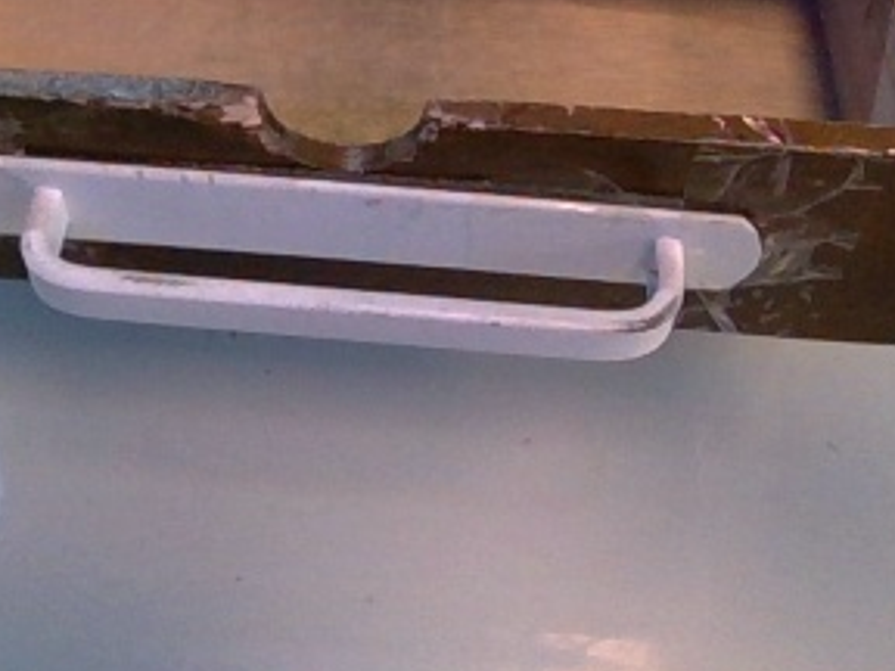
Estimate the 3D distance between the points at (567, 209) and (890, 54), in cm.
12.6
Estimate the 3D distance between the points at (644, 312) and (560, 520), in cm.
17.9
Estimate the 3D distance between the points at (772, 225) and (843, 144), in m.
0.03
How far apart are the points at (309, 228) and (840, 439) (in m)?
0.26
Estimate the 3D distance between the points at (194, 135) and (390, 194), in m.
0.05
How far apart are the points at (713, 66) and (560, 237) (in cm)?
12.5
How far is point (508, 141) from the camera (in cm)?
30.2
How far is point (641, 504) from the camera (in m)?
0.50
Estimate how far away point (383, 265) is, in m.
0.33
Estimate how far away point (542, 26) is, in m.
0.42
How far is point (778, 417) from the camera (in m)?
0.49
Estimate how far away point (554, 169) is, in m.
0.31
